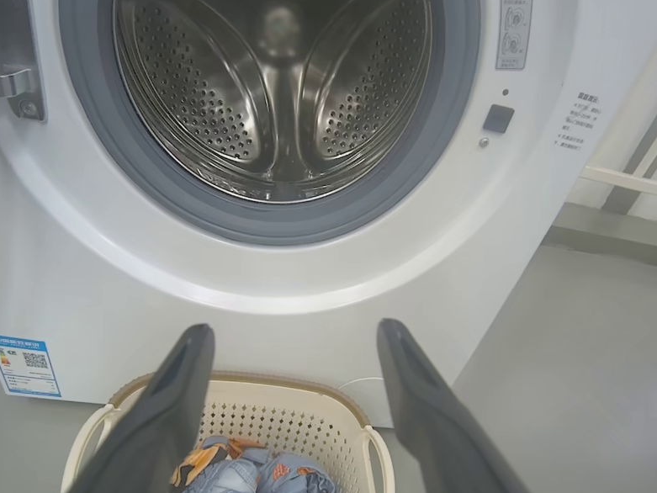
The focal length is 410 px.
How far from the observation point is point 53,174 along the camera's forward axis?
0.32 metres

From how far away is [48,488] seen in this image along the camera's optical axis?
395 mm

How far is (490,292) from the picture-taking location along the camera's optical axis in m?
0.42

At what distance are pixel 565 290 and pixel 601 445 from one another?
0.44 m

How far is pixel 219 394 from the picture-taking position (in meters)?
0.43

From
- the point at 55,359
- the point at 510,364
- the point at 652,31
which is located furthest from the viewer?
the point at 510,364

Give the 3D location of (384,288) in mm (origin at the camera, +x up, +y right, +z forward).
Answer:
(-40, 53, 404)

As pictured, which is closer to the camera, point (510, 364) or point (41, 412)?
point (41, 412)

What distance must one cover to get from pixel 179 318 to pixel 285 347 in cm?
11.2

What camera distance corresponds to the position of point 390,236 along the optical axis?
0.39 metres

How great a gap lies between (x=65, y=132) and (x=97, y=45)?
7.3 centimetres

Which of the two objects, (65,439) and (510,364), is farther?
(510,364)

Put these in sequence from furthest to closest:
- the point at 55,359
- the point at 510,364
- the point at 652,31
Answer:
the point at 510,364, the point at 55,359, the point at 652,31

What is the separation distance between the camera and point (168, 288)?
14.84 inches

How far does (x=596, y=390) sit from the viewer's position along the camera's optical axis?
0.73 metres

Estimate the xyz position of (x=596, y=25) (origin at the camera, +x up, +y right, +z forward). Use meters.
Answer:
(0.154, 0.186, 0.294)

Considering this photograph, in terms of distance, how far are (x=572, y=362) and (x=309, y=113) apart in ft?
2.16

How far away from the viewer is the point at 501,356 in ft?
2.46

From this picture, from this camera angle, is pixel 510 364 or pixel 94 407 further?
pixel 510 364

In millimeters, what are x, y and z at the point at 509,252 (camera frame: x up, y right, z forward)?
(-6, 168, 396)

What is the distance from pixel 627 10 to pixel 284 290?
345 millimetres

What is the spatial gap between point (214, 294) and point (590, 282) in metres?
1.02

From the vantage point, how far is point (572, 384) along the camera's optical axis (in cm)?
73.2
